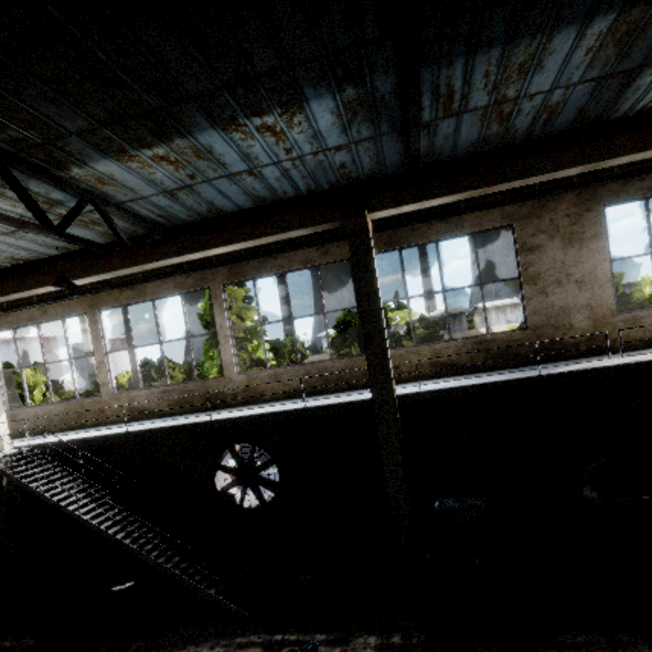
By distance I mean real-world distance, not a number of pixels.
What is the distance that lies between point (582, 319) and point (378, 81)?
7456 mm

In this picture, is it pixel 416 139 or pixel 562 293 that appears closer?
pixel 416 139

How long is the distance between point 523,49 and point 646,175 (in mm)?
5459

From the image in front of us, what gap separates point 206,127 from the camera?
369 inches

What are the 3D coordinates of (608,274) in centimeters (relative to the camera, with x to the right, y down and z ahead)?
(673, -113, 1220)

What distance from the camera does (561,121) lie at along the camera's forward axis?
39.1 ft

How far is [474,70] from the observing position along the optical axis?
9190 millimetres

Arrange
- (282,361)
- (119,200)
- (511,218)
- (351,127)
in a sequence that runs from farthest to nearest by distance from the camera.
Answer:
(282,361) → (511,218) → (119,200) → (351,127)

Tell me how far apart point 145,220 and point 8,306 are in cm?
597

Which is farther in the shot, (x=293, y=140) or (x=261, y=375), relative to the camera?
(x=261, y=375)

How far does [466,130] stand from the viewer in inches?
453

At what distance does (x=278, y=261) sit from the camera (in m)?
13.7

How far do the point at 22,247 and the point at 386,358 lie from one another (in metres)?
11.0

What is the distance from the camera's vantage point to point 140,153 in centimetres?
985

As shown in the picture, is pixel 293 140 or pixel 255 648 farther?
pixel 293 140

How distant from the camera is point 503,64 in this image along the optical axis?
9.17m

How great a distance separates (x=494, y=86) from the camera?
9825 mm

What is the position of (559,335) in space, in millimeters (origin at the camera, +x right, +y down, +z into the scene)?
(5734, 323, 12333)

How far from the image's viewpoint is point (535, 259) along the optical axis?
41.1ft

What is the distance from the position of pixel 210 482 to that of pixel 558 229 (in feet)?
37.3

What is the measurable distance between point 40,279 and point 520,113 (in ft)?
37.5

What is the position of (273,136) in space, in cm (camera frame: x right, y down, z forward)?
(-107, -368, 1017)

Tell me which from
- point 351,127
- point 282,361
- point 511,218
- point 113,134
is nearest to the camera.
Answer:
point 113,134
